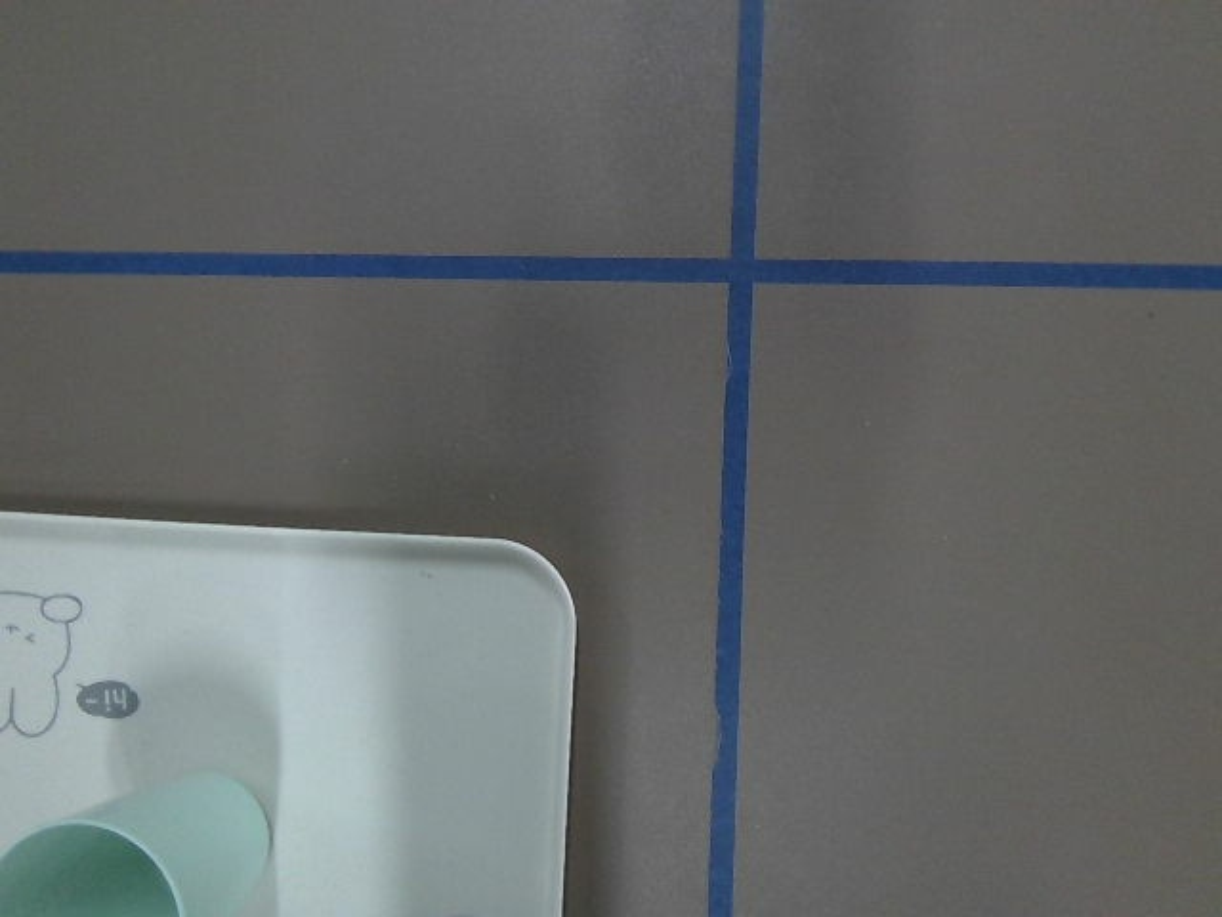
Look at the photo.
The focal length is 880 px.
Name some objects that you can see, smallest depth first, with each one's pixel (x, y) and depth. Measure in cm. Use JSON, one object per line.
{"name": "light green cup", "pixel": [195, 845], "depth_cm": 32.8}
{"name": "white tray", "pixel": [398, 707], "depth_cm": 37.2}

